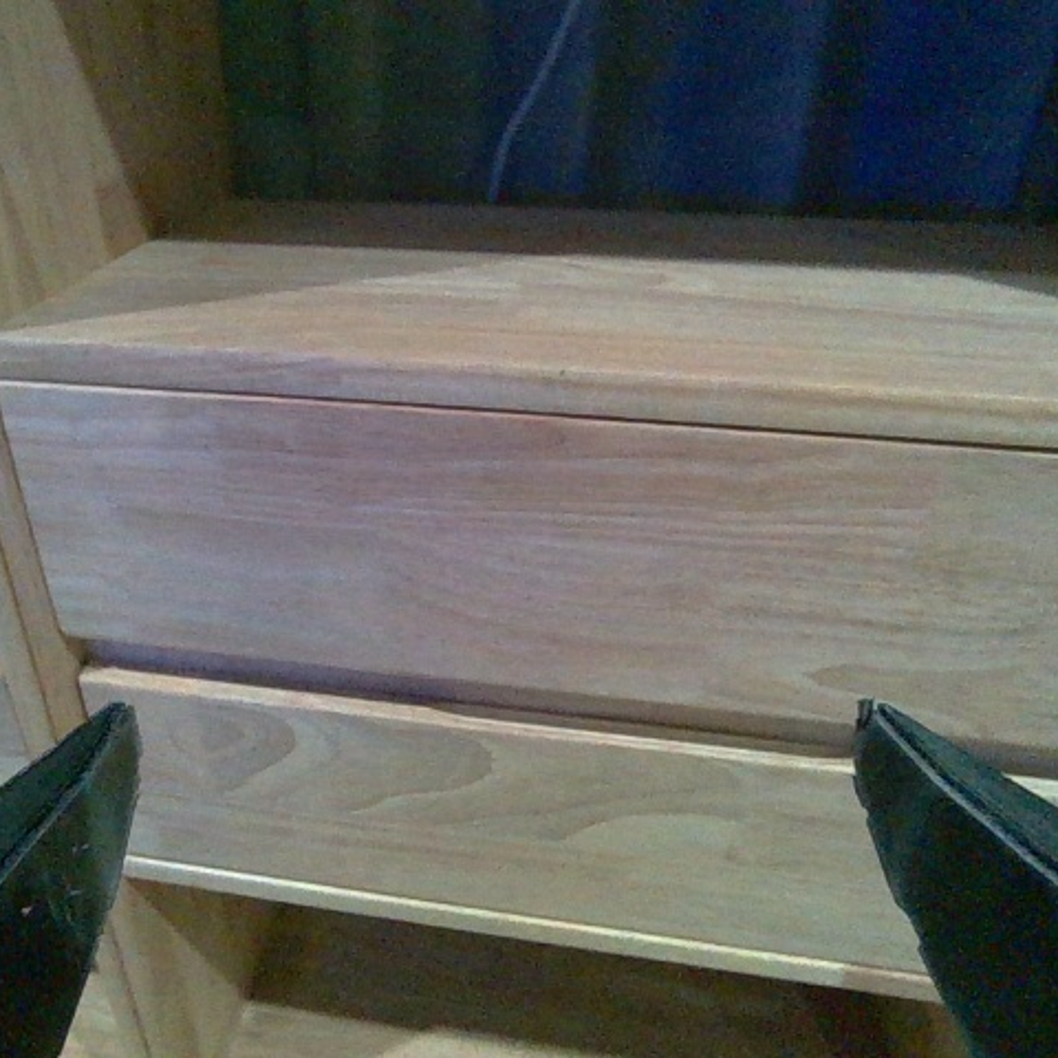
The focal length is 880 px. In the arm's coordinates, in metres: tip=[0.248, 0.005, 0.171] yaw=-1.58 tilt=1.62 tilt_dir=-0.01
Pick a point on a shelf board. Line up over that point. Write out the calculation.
Shelf board: pixel (926, 331)
Where the gripper would land: (485, 977)
Error right in the image ≈ 0.194 m
Error up in the image ≈ 0.274 m
Image right, in the arm's axes = (cos(yaw), sin(yaw)) = (cos(-1.58), sin(-1.58)) = (-0.009, -1.000)
Image up, in the arm's axes = (-sin(yaw), cos(yaw)) = (1.000, -0.009)
Move = error right * image right + error up * image up = 0.194 * (-0.009, -1.000) + 0.274 * (1.000, -0.009) = (0.272, -0.196) m
Target = tip + move = (0.248, 0.005) + (0.272, -0.196) = (0.520, -0.191) m
Distance to move = sqrt(0.272^2 + (-0.196)^2) = 0.335 m
Lined up before moving (within 0.02 m)? 0.335 >= 0.02, so no
